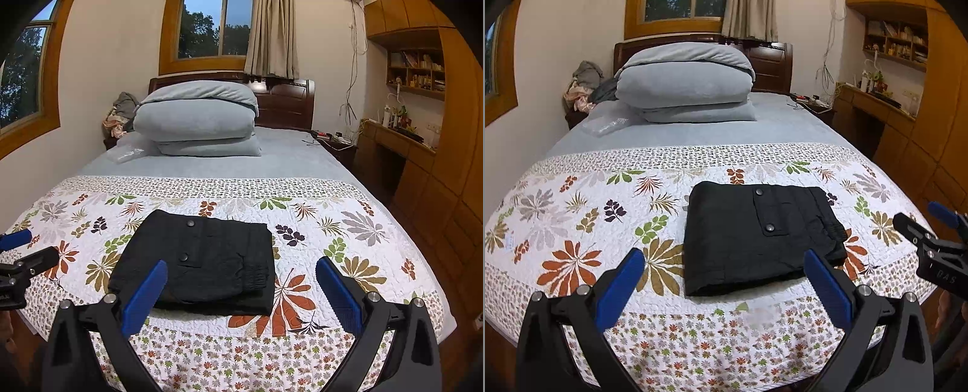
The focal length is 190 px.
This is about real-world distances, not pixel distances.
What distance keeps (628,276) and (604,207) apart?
0.464 meters

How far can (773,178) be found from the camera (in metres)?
0.605

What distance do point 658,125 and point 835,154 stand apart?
0.882 metres

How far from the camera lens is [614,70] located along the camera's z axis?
136.7 centimetres

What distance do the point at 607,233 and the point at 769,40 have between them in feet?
6.703

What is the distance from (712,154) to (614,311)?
0.692 meters

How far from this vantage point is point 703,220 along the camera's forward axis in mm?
350

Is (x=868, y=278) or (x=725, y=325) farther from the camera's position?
(x=868, y=278)

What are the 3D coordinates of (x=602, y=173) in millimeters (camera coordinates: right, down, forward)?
(-436, -80, 576)

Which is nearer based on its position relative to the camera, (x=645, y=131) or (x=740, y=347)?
(x=740, y=347)

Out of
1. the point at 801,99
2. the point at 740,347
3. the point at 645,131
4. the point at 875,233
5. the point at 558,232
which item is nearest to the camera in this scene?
the point at 740,347

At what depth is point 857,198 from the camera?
519 mm

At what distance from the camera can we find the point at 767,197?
39.9cm

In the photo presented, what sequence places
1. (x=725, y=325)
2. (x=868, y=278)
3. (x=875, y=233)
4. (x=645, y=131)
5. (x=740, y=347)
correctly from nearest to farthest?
(x=740, y=347)
(x=725, y=325)
(x=868, y=278)
(x=875, y=233)
(x=645, y=131)

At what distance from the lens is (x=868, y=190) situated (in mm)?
555

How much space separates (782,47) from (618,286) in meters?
2.232

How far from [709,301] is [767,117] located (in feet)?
3.495

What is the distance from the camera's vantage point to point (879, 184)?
58.9 centimetres

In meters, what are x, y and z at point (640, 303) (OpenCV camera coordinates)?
(-0.148, 0.186, 0.275)

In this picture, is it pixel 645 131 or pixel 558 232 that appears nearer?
pixel 558 232

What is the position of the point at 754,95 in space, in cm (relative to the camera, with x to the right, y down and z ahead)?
(24.9, -88.2, 153.7)

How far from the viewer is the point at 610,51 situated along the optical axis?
1.291m

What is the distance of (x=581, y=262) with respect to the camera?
309 millimetres
